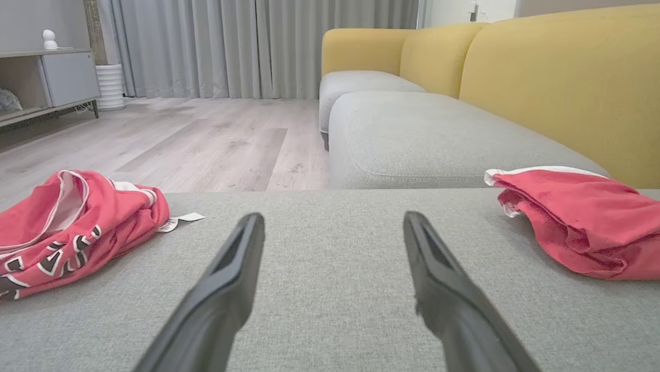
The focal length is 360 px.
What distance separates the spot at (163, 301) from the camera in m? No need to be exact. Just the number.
0.3
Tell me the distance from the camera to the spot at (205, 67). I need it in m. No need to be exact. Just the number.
3.6
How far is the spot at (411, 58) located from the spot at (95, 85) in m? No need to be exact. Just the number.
2.3
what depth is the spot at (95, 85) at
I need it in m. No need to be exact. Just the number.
2.6
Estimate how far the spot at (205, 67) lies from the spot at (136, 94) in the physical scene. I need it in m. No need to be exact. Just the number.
0.8
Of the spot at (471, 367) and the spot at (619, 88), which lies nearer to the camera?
spot at (471, 367)
